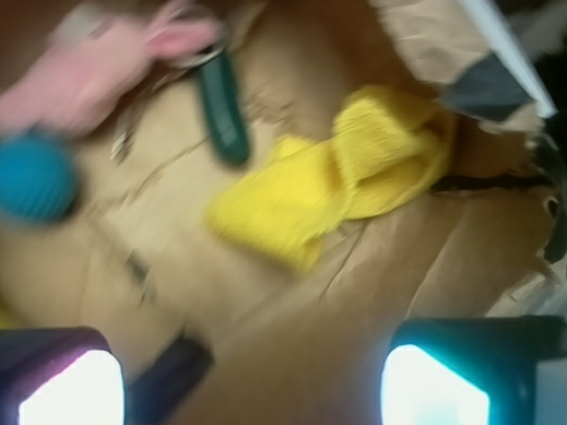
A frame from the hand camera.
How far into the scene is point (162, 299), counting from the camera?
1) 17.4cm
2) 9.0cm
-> 1
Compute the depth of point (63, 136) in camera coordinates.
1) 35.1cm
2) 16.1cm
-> 2
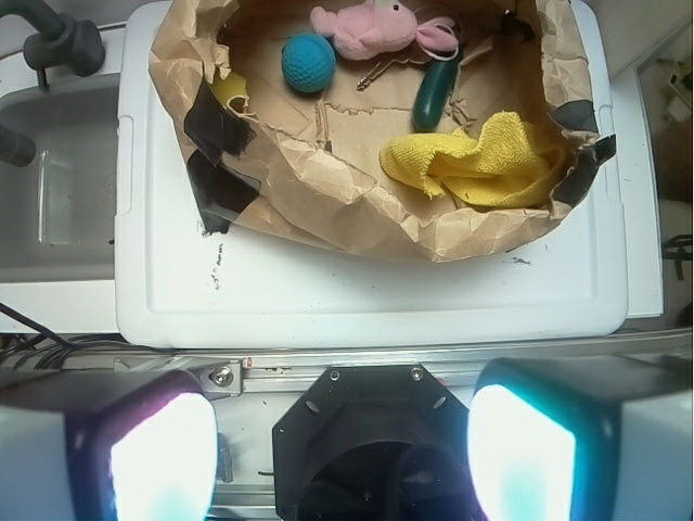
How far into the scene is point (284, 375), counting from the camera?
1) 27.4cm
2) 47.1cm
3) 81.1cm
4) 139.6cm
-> 1
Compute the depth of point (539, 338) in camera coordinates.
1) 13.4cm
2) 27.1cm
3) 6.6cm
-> 2
